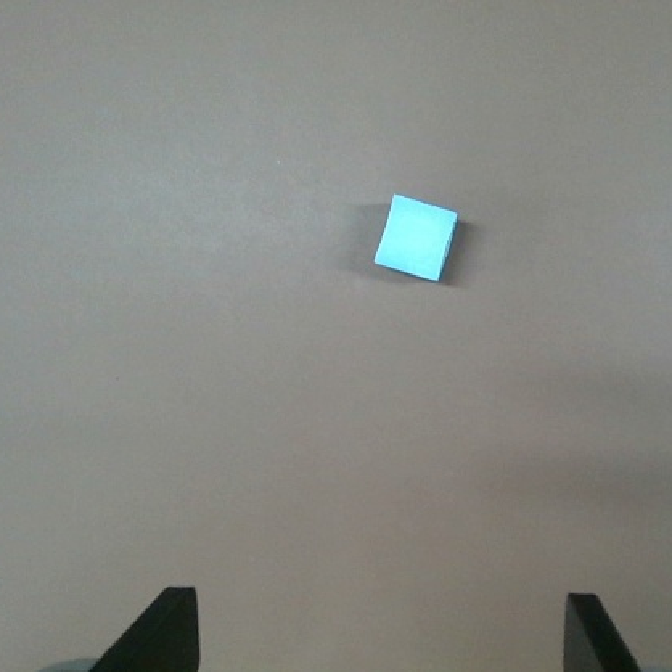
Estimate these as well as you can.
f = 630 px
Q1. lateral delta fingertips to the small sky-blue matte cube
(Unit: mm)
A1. 7 mm to the right

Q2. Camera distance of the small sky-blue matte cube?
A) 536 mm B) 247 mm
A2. A

